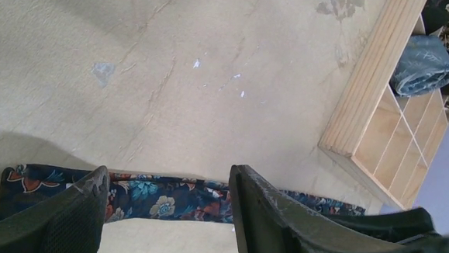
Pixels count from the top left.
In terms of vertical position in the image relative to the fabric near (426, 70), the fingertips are further down.
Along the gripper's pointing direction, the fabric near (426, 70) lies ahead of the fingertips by 26cm.
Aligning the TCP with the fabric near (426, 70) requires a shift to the right.
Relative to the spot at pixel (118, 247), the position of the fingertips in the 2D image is higher.
